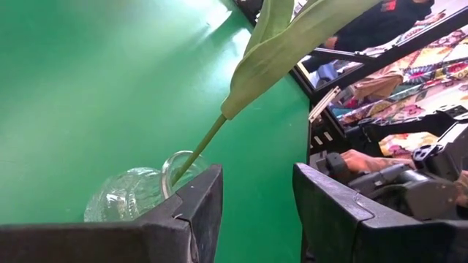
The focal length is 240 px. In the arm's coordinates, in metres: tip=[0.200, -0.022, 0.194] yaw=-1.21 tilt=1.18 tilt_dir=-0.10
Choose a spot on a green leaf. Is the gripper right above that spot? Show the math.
Green leaf: at (273, 55)
Where the gripper would land: (92, 238)
Gap right in the picture ≈ -0.023 m (as if seen from straight overhead; perspective puts the point's pixel right of the landing spot)
Gap up in the picture ≈ 0.039 m
Picture right, in the arm's axes = (cos(yaw), sin(yaw)) = (cos(-1.21), sin(-1.21)) = (0.353, -0.936)
Picture up, in the arm's axes = (-sin(yaw), cos(yaw)) = (0.936, 0.353)
Move = gap right × picture right + gap up × picture up = -0.023 × (0.353, -0.936) + 0.039 × (0.936, 0.353) = (0.028, 0.035) m
New position = tip + move = (0.200, -0.022) + (0.028, 0.035) = (0.228, 0.013) m
Distance to move = √(0.028² + 0.035²) = 0.045 m
Lined up (within 0.02 m)? 0.045 ≥ 0.02, so no
